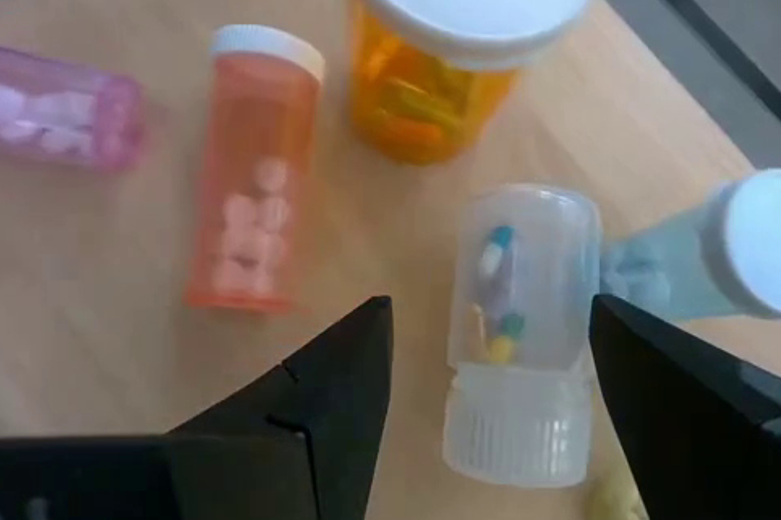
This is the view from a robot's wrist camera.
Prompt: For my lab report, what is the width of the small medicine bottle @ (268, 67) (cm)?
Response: 2.3

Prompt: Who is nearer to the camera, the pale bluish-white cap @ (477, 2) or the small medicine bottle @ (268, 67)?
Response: pale bluish-white cap

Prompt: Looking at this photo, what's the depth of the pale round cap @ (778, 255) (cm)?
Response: 9.0

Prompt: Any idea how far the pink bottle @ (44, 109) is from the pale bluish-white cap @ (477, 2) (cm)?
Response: 10.6

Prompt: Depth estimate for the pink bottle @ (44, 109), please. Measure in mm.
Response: 120

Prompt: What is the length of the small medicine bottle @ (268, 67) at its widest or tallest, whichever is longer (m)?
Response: 0.064

